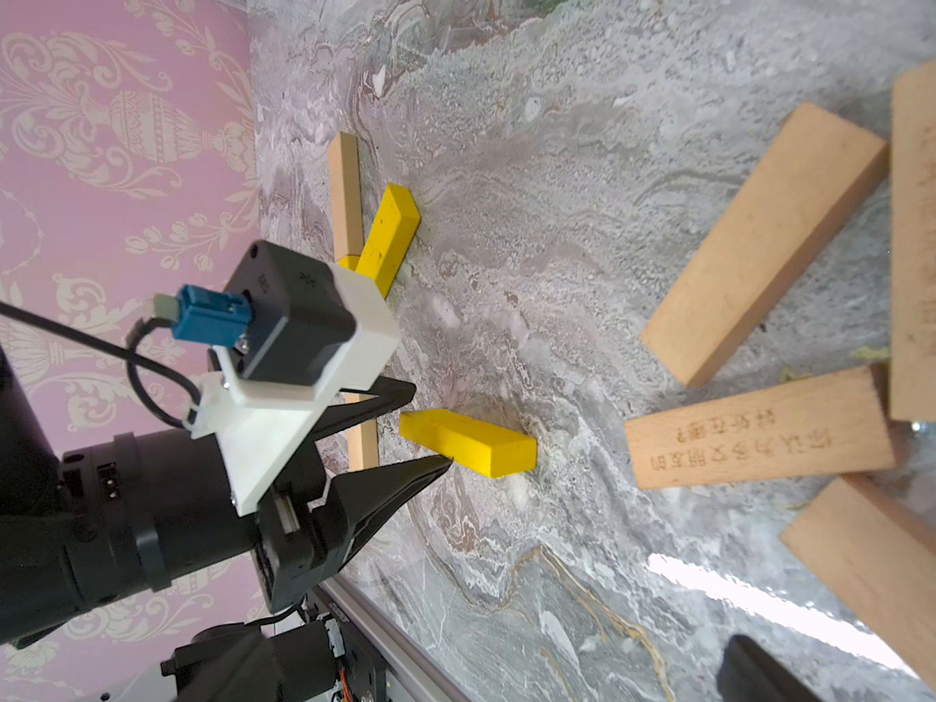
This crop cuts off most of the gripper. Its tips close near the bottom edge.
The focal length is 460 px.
How do I reposition the tool tip sideways and up or down so it's aimed at the stem near (344, 188)?
left by 0.118 m, up by 0.066 m

How far does the arm still need to advance before the fingertips are even with the stem near (344, 188)?
about 0.330 m

Should the hand be moved left or right to match up with the loose tan bars near (756, 242)?
right

distance from camera to the loose tan bars near (756, 242)?
about 0.131 m

